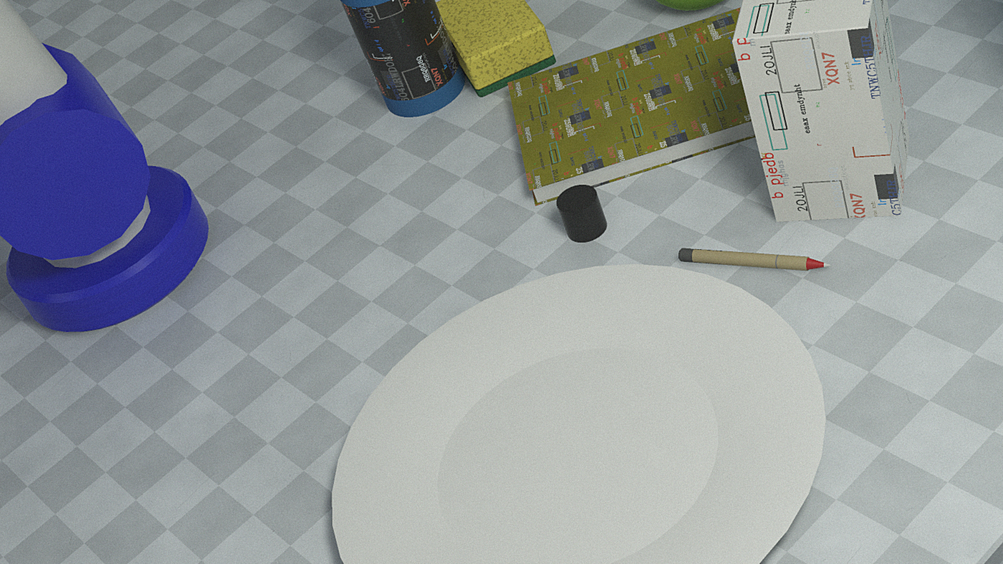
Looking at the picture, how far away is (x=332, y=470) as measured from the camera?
2.762 ft

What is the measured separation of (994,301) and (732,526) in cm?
19.0

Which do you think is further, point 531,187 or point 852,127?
point 531,187

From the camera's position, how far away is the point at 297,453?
0.86 meters

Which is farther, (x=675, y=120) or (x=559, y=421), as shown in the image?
(x=675, y=120)

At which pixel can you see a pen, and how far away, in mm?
[749, 259], 853 mm

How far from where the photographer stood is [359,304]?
0.94 metres

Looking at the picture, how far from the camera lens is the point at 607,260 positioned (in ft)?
2.95

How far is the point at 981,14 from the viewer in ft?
3.15

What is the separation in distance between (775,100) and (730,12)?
221 mm

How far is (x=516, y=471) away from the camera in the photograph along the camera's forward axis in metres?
0.80

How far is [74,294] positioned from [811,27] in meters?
0.49

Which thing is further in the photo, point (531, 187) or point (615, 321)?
point (531, 187)

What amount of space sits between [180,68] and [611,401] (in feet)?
1.86

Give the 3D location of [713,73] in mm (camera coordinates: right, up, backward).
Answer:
(135, 133, -977)

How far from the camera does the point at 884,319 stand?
80.0 cm

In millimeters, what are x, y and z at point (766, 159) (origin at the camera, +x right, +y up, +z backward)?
(147, 68, -847)

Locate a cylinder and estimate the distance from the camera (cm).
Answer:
[582, 213], 90.2 cm

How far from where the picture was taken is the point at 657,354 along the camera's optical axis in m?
0.82
